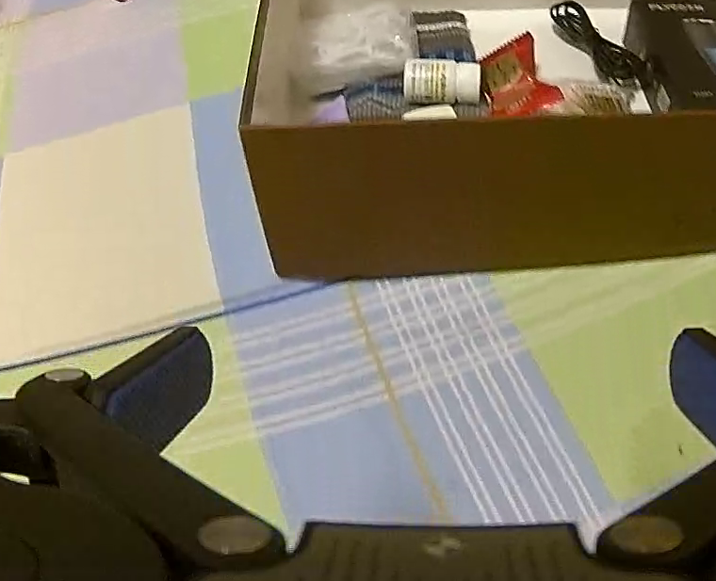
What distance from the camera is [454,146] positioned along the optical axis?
0.30 m

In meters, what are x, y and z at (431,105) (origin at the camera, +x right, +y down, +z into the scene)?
(0.045, -0.115, 0.426)

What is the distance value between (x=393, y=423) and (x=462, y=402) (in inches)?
1.41

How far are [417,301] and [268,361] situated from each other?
0.09 m

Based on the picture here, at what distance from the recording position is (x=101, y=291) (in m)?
0.39

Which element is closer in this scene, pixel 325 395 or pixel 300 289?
pixel 325 395

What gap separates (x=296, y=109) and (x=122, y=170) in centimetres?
12.3

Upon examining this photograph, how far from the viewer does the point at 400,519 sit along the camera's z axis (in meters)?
0.32

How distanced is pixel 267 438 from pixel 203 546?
0.28 m

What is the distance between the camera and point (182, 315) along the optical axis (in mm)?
385

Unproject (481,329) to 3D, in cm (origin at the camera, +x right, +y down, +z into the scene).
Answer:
(6.5, 2.1, 37.0)

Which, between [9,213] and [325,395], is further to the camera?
[9,213]

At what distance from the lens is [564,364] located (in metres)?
0.35

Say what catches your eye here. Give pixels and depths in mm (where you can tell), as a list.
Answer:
- red packet (513, 75): 426 mm
- white pill bottle (443, 80): 410 mm
- black cable (598, 42)
- brown open box (556, 188): 326 mm
- black shaver box (707, 52): 407 mm

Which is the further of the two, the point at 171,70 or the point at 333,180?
the point at 171,70

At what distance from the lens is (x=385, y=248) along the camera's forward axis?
0.37 m

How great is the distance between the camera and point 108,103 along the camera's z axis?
48.0 centimetres

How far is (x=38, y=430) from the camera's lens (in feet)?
0.28
